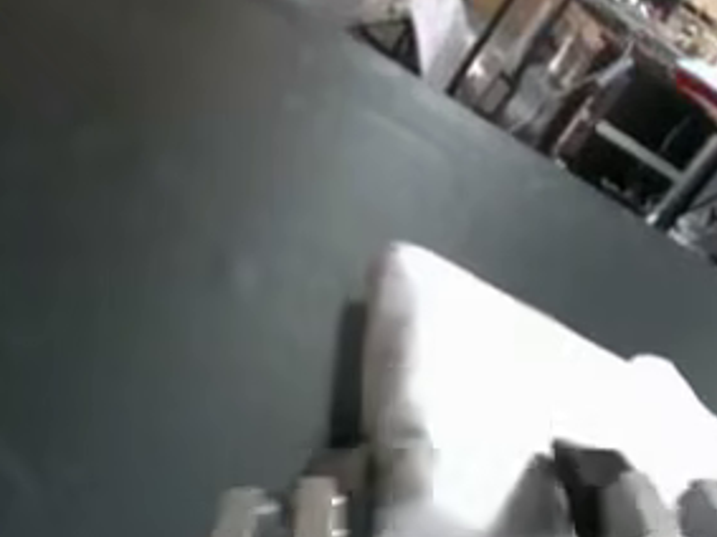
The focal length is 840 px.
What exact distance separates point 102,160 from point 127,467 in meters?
0.131

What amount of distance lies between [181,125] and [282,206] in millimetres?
54

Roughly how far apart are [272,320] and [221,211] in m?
0.056

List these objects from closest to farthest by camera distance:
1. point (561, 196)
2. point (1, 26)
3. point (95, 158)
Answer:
point (95, 158) → point (1, 26) → point (561, 196)

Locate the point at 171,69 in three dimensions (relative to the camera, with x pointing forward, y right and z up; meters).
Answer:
(0.379, -0.082, 0.088)

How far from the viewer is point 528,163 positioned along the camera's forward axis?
1.865ft

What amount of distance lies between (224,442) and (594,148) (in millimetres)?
4125

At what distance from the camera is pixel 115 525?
0.603 feet

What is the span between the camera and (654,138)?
13.230 ft

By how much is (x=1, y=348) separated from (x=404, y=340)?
0.387 feet

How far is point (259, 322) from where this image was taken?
267 millimetres

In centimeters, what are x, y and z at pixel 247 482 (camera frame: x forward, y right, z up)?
(21.2, -2.7, -5.4)

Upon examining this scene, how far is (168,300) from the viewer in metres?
0.252

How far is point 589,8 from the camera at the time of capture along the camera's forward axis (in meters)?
2.431

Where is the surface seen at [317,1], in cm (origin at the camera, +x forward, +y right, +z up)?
(397.5, -18.2, 126.3)

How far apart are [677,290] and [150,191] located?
0.369 metres

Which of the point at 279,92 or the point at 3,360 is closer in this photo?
the point at 3,360

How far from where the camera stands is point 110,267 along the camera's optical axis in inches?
9.84

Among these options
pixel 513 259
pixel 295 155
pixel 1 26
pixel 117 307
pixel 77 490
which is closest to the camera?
pixel 77 490

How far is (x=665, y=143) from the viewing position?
13.216ft

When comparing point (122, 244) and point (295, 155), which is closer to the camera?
point (122, 244)

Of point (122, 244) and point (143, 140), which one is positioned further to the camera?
point (143, 140)

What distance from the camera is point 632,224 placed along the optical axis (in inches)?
23.47
